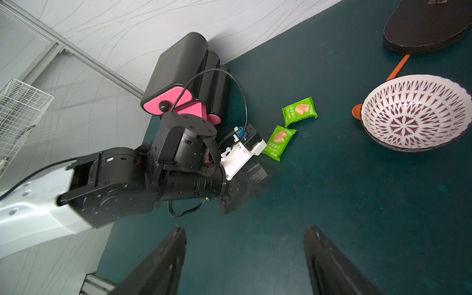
### Find the gripper displacement, left-right and up-down in the camera view, that aligns it with the patterned white bowl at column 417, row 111. (Unit: metres)
0.279 right; 0.014 up

### Tell me whether the jaws would still fall short of the patterned white bowl once pushed 0.3 meters along their axis. (yes/no)
no

